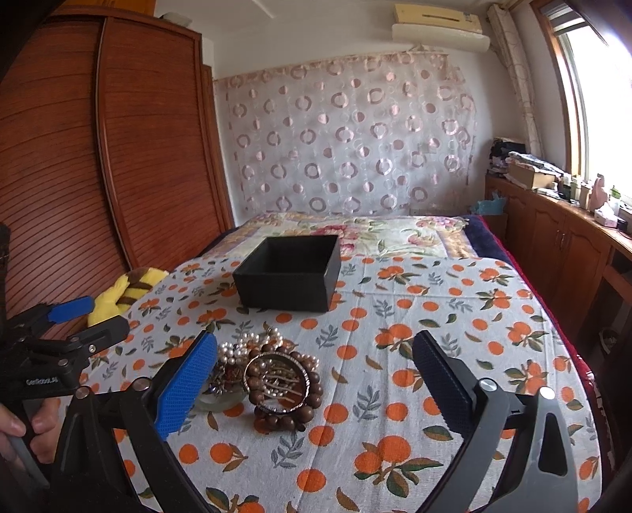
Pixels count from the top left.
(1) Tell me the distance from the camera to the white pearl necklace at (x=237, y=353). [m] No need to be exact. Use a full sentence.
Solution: In this image, the depth of the white pearl necklace at (x=237, y=353) is roughly 0.22m.
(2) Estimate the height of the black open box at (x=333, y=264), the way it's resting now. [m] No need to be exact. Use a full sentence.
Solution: In this pose, the height of the black open box at (x=333, y=264) is 0.06m.
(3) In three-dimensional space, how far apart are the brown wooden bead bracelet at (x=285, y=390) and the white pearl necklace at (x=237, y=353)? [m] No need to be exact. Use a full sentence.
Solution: The white pearl necklace at (x=237, y=353) lies at a distance from the brown wooden bead bracelet at (x=285, y=390) of about 0.06m.
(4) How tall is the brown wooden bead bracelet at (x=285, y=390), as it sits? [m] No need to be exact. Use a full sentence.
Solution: The brown wooden bead bracelet at (x=285, y=390) rises 0.03m from the bed.
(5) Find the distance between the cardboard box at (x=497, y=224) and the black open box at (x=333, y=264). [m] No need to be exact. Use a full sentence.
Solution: The direct distance between the cardboard box at (x=497, y=224) and the black open box at (x=333, y=264) works out to 1.77m.
